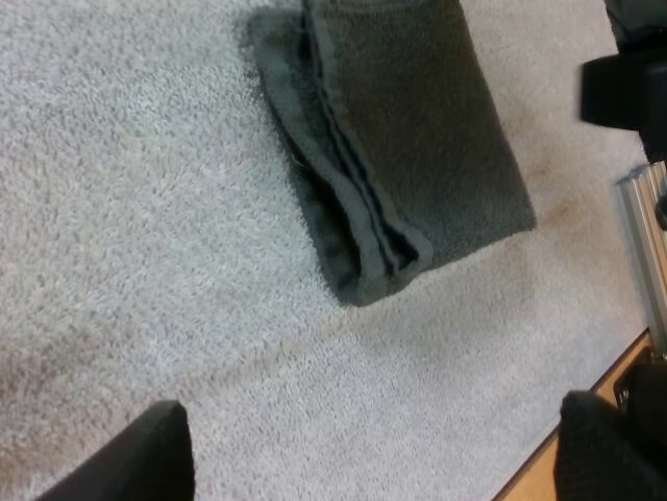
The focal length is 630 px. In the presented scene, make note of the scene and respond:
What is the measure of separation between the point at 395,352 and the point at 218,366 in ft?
0.330

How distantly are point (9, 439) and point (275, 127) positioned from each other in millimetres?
158

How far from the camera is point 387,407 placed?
12.08 inches

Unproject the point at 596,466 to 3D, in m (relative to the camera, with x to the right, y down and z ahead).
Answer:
(0.032, 0.026, 0.082)

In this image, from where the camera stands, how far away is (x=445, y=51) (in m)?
0.336

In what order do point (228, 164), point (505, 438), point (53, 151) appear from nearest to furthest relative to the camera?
point (53, 151), point (228, 164), point (505, 438)

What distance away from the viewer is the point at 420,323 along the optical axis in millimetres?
329

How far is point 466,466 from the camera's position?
0.344 m

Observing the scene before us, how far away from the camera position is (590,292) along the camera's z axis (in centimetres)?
45.9

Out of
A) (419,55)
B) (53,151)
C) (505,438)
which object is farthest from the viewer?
(505,438)

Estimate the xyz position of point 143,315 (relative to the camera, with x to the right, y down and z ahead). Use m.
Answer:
(-0.073, 0.019, 0.229)

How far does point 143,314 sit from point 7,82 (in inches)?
3.47

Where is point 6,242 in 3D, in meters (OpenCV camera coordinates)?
(-0.107, -0.006, 0.202)

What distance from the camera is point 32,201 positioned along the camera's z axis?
0.684 feet

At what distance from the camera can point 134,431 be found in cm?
8.4

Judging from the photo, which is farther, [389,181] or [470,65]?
[470,65]

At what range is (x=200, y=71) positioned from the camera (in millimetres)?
258

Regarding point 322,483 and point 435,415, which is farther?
point 435,415

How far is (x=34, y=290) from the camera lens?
206 millimetres

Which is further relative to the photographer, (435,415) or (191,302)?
(435,415)

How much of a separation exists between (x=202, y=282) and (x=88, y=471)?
0.176 metres

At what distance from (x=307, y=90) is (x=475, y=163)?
0.352 feet

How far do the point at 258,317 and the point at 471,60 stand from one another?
0.193m
